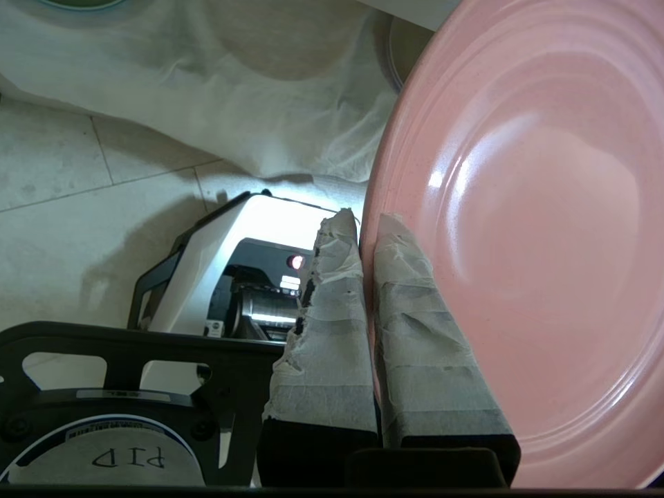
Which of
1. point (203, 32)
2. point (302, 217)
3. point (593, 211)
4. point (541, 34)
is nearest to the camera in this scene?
point (541, 34)

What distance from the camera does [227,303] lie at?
917 mm

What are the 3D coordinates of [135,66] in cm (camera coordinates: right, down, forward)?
(-25.6, -23.8, 58.1)

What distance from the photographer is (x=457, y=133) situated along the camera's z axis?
14.9 cm

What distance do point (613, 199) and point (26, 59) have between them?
2.159ft

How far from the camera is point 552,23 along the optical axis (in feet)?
0.49

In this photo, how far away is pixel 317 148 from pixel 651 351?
2.095 feet

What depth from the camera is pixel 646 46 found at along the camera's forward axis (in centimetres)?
16.2

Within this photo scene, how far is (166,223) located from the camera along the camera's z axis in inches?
41.16

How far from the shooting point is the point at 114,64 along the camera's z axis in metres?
0.57

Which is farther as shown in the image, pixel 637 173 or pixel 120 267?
pixel 120 267

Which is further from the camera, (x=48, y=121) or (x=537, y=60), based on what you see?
(x=48, y=121)

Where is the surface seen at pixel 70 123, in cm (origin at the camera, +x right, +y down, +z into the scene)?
(-55.5, -26.6, 94.4)

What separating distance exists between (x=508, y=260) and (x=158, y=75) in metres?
0.57

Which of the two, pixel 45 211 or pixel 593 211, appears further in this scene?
pixel 45 211

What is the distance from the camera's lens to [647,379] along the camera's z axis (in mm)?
193

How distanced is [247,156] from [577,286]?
70.0 centimetres

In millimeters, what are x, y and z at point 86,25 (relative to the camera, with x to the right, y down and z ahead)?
(-295, -270, 537)

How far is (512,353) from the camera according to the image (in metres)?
0.18

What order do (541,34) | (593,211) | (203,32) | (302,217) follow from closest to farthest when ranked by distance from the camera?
(541,34) < (593,211) < (203,32) < (302,217)

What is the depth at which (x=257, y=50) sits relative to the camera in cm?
62.4

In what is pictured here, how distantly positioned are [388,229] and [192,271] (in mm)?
790

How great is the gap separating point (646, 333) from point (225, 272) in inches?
30.69
